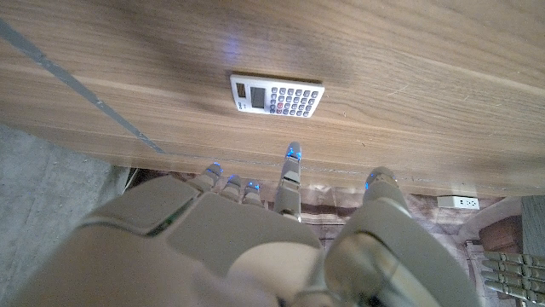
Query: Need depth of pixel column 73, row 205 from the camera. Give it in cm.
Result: 49.9 cm
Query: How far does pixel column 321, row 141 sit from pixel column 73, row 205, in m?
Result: 0.648 m
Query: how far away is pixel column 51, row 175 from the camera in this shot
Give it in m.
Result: 0.431 m
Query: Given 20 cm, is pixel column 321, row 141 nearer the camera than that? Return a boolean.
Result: False
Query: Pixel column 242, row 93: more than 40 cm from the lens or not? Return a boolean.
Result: False
